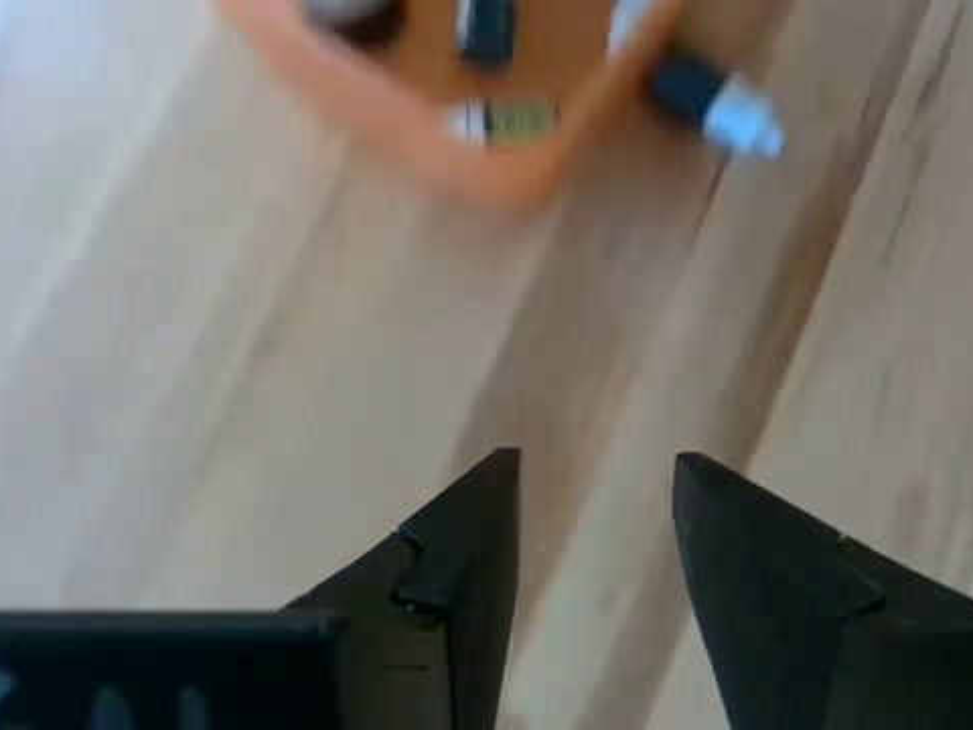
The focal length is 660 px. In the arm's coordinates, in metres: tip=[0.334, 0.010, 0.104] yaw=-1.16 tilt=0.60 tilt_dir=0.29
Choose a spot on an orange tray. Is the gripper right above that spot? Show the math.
Orange tray: pixel (570, 61)
Where the gripper would land: (560, 508)
Error right in the picture ≈ 0.004 m
Error up in the picture ≈ 0.150 m
Picture right, in the arm's axes = (cos(yaw), sin(yaw)) = (cos(-1.16), sin(-1.16)) = (0.399, -0.917)
Picture up, in the arm's axes = (-sin(yaw), cos(yaw)) = (0.917, 0.399)
Move = error right * picture right + error up * picture up = 0.004 * (0.399, -0.917) + 0.150 * (0.917, 0.399) = (0.139, 0.056) m
New position = tip + move = (0.334, 0.010) + (0.139, 0.056) = (0.473, 0.066) m
Length of the move = sqrt(0.139^2 + 0.056^2) = 0.150 m
Lined up (within 0.02 m)? 0.150 >= 0.02, so no
